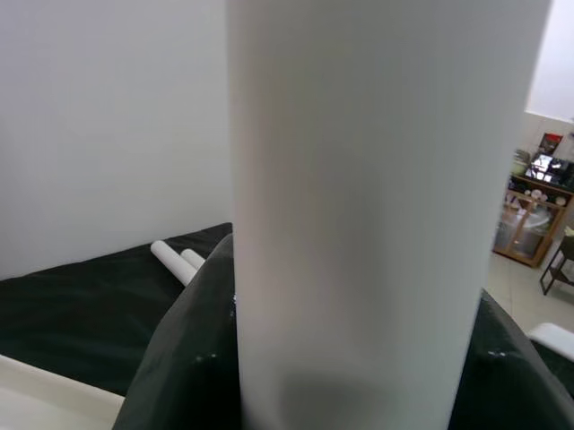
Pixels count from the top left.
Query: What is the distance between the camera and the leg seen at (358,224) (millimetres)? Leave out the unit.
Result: 47
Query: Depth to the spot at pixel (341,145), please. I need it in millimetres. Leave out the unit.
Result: 44
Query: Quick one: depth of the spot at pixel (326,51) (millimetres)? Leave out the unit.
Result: 42
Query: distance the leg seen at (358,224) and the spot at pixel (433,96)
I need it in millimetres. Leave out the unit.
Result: 18
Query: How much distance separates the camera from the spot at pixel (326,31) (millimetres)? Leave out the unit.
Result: 41
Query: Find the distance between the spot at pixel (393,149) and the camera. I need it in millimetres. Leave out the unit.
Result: 43
